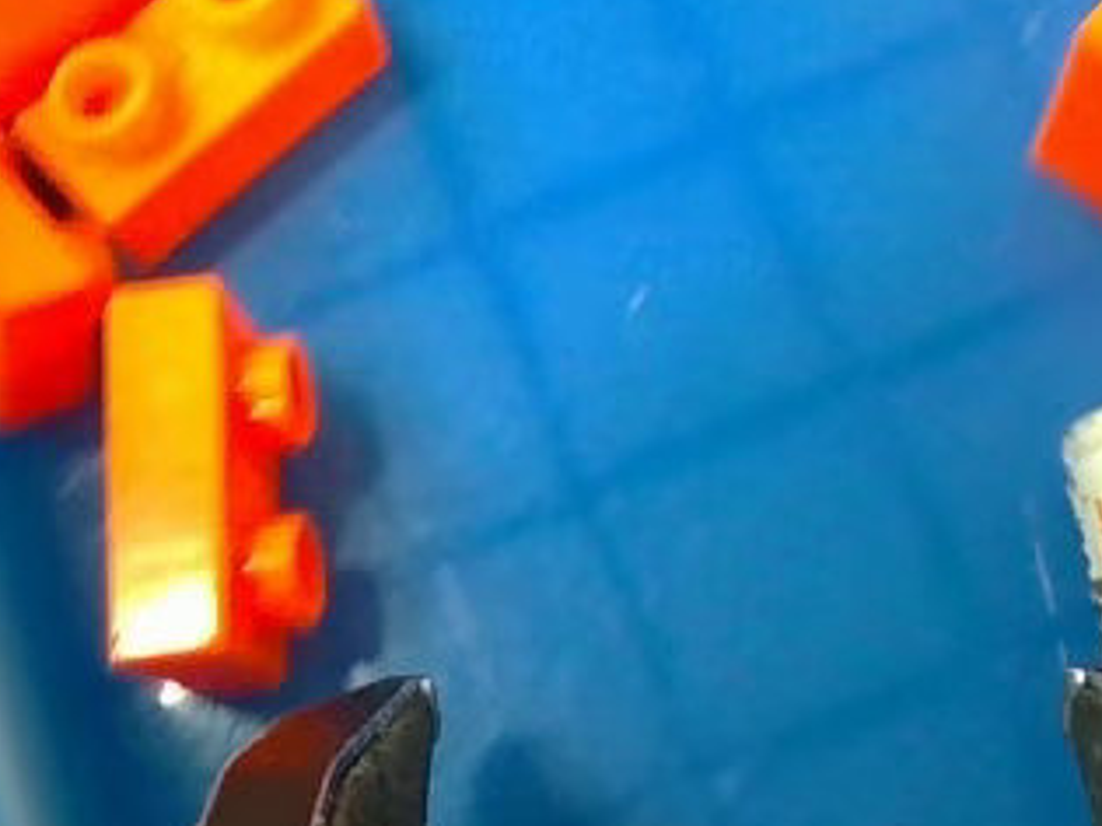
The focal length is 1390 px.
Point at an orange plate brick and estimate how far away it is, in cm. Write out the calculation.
Location: (166, 117)
Endpoints: (143, 14), (272, 161)
Apparent span = sqrt((272 - 143)**2 + (161 - 14)**2) = 196 px
Physical span ~ 1.7 cm
Depth = focal length * physical span / apparent span = 1390 * 1.7 / 196 = 12.1 cm
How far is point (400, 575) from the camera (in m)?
0.123
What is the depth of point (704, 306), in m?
0.129
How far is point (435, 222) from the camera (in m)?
0.133
